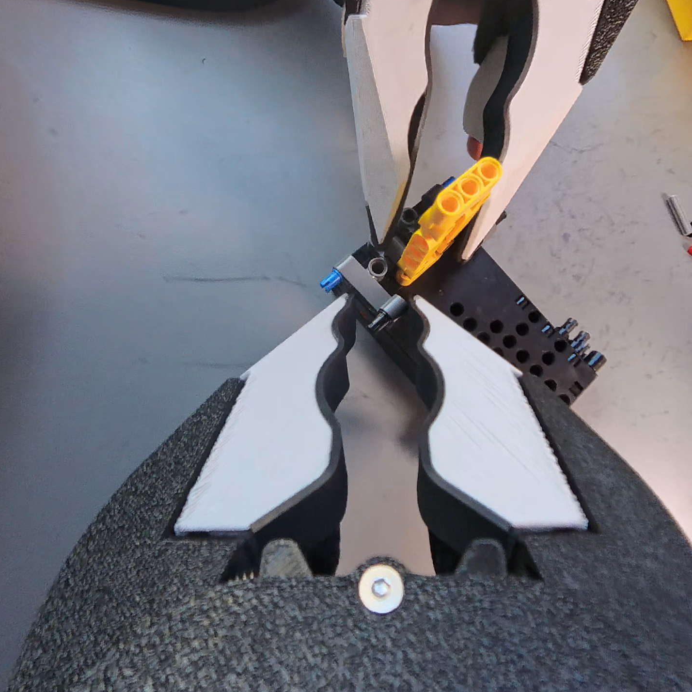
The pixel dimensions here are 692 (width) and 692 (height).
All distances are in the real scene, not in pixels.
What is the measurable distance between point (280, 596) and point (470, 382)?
0.195 ft

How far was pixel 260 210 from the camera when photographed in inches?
7.16

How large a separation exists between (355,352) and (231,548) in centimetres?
11.6

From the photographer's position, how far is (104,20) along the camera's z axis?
193 millimetres

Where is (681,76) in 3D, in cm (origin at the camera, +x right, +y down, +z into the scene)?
(20.9, -16.8, 21.8)

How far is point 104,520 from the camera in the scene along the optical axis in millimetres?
70

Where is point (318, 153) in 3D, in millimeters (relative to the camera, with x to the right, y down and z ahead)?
(-12, -93, 189)

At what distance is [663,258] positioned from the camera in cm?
19.4

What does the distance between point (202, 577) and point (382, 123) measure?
11.8 cm

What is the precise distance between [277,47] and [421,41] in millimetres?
125

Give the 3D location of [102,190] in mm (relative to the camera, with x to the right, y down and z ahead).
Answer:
(-103, -67, 178)

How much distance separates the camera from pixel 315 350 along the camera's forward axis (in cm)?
10.5

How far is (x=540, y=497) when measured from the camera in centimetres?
6.5

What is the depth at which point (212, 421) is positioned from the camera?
0.086 metres

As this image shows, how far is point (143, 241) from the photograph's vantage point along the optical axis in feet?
0.576

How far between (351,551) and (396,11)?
0.182 metres

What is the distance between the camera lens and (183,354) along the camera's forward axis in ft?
0.552

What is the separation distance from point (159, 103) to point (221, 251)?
7.7 cm
